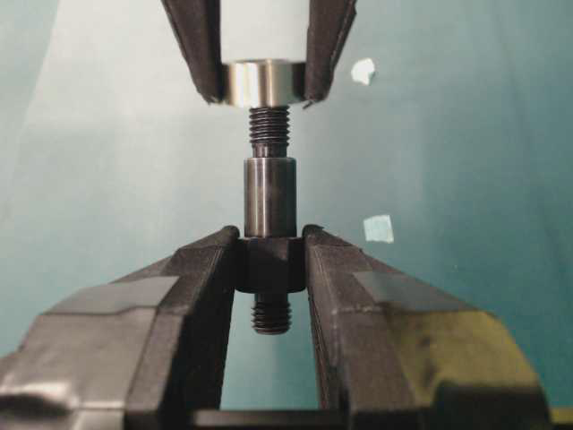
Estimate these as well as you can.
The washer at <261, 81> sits 5.9 in from the camera.
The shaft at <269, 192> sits 6.2 in from the camera.
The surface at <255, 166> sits 6.2 in from the camera.
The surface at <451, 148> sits 9.3 in from the camera.
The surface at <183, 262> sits 4.6 in from the camera.
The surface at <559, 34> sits 9.8 in from the camera.
